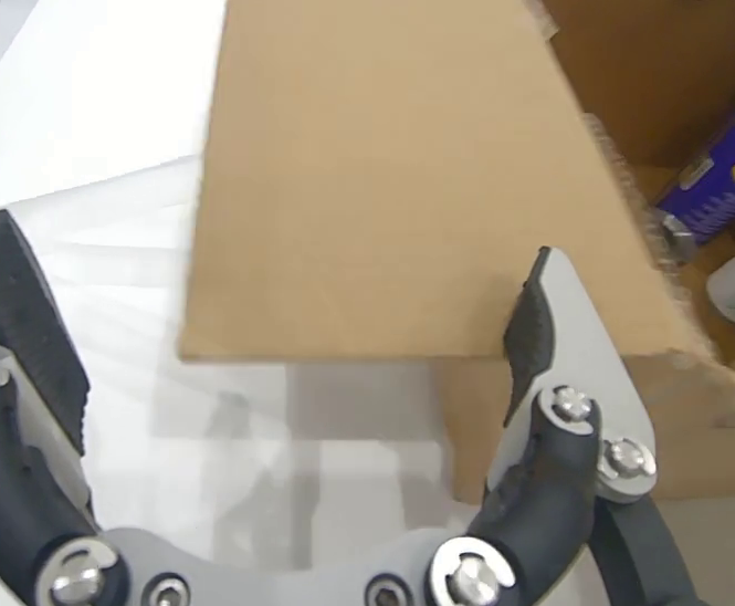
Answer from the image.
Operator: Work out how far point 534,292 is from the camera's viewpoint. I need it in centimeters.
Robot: That's 11.4 centimeters.
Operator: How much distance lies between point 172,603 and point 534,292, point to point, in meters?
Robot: ~0.084 meters
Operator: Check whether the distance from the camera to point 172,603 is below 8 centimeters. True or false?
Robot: True
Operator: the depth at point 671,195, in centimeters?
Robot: I'd estimate 37.7 centimeters.
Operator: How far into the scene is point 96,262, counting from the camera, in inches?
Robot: Approximately 10.9 inches.
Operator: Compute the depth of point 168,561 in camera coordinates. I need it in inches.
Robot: The depth is 2.5 inches.
